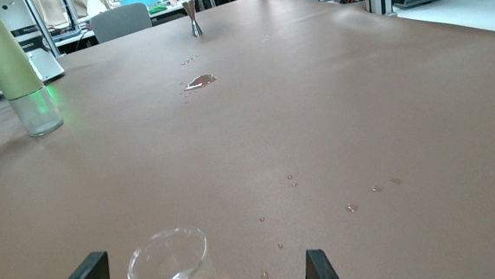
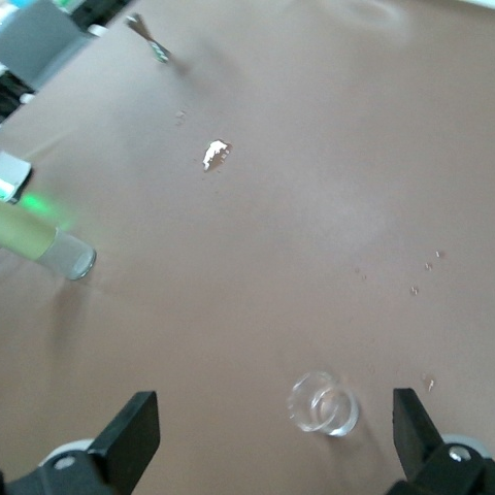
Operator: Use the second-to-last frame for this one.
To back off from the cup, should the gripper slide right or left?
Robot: right
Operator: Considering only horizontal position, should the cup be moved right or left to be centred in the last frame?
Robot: left
